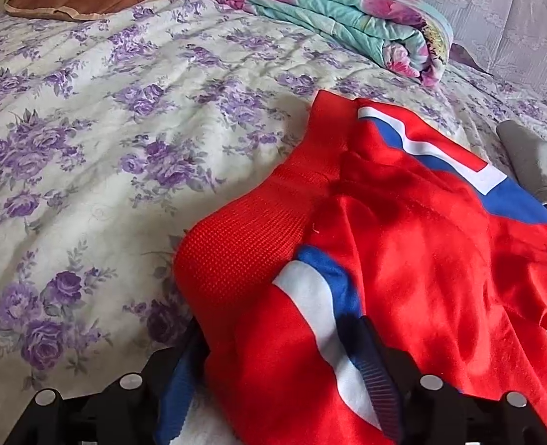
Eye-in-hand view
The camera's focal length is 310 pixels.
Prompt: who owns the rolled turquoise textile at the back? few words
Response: Can't tell from the photo

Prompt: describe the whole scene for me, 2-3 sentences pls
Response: A red garment with white and blue stripes lies bunched up on a surface covered in pale fabric with purple flowers. Behind it there's a folded or rolled turquoise textile with a pink floral pattern. Dark gripper parts with round metallic fasteners show along the bottom edge.

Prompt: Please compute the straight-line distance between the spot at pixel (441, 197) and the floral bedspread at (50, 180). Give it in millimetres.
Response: 217 mm.

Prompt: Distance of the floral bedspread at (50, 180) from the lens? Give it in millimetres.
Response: 131 mm.

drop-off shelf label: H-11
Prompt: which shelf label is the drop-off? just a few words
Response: Shelf H-11

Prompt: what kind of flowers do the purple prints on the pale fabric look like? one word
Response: Roses

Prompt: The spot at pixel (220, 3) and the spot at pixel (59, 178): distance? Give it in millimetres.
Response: 486 mm.

